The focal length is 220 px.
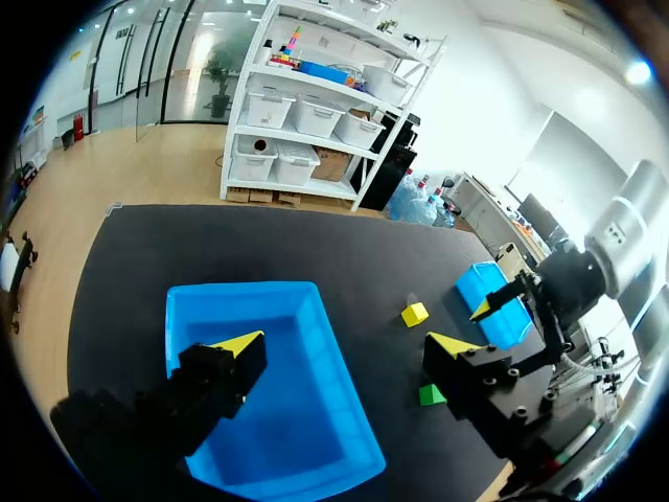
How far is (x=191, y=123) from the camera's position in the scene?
1.899 metres

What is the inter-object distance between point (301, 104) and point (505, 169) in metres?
3.275

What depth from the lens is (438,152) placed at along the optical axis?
2232 mm

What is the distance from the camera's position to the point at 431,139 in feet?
6.823

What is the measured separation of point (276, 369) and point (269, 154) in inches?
54.11

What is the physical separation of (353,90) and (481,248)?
3.830ft

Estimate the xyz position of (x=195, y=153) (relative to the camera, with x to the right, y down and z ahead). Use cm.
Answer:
(-138.6, -95.6, 154.7)

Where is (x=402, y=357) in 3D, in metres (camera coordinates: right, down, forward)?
(0.092, 0.159, 0.311)

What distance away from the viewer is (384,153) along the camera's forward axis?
1.514m

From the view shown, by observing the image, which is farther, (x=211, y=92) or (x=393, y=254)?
(x=211, y=92)

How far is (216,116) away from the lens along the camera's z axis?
199.9 cm

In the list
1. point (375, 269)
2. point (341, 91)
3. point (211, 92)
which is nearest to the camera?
point (375, 269)

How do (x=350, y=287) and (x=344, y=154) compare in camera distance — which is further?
(x=344, y=154)

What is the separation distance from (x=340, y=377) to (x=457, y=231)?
2.453 feet

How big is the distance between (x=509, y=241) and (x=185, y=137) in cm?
408.8

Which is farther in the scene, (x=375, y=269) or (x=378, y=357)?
(x=375, y=269)

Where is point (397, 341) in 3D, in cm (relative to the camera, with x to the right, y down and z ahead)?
(8.6, 13.8, 32.9)

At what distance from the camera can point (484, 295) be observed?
0.427 metres

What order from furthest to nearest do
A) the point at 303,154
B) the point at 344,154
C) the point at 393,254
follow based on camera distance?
1. the point at 344,154
2. the point at 303,154
3. the point at 393,254

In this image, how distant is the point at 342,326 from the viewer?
0.310 metres

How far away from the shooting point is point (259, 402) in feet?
0.644

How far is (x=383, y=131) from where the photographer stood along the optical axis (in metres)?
1.512

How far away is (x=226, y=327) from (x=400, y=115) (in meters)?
1.607
